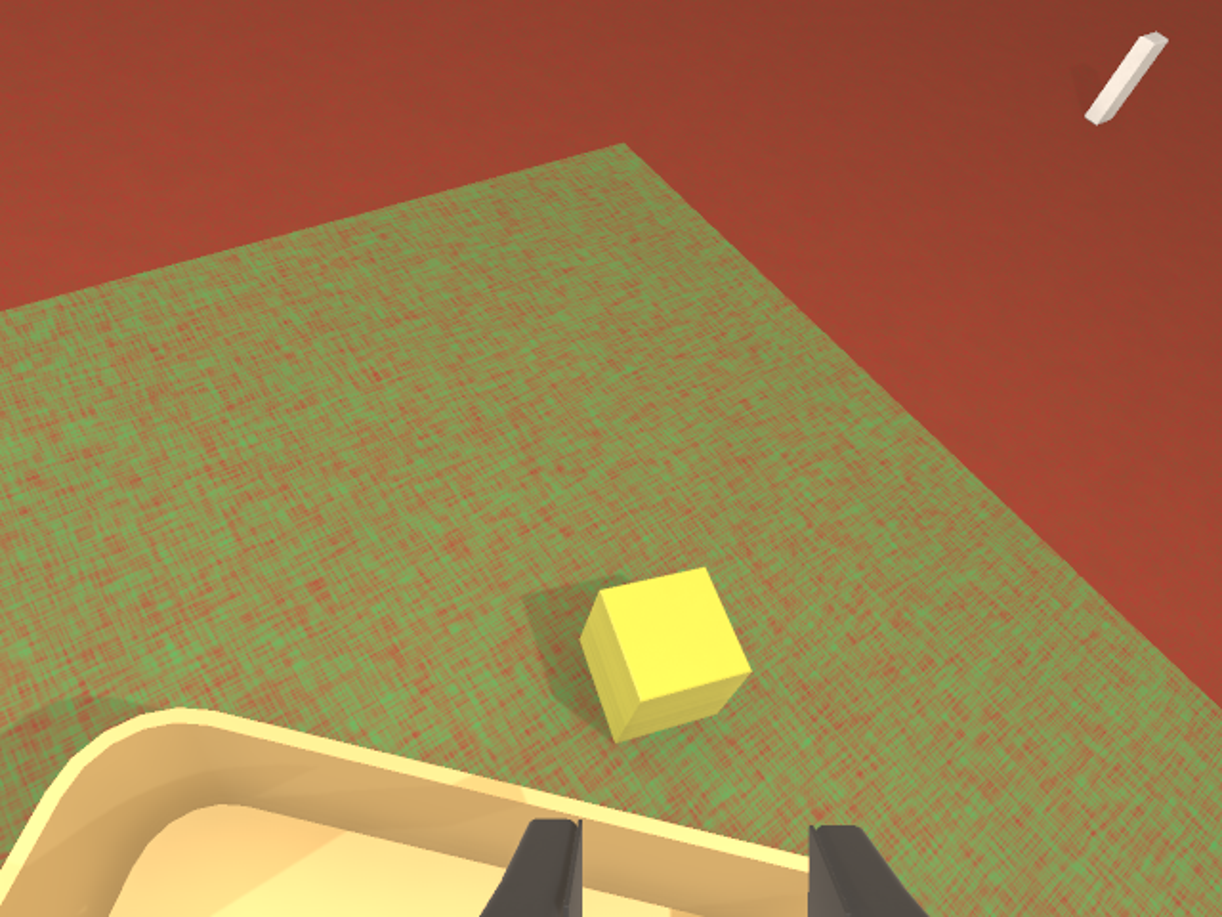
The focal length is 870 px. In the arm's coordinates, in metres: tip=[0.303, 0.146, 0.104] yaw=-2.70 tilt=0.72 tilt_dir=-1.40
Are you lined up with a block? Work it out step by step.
Block: pixel (661, 654)
Spot straight below the gripper: below the picture
Error right in the picture: about 0.024 m
Error up in the picture: about 0.100 m
Picture right, in the arm's axes = (cos(yaw), sin(yaw)) = (cos(-2.70), sin(-2.70)) = (-0.904, -0.427)
Picture up, in the arm's axes = (-sin(yaw), cos(yaw)) = (0.427, -0.904)
Move = error right * picture right + error up * picture up = 0.024 * (-0.904, -0.427) + 0.100 * (0.427, -0.904) = (0.021, -0.101) m
New position = tip + move = (0.303, 0.146) + (0.021, -0.101) = (0.324, 0.045) m
Distance to move = sqrt(0.021^2 + (-0.101)^2) = 0.103 m
Lined up (within 0.02 m)? 0.103 >= 0.02, so no
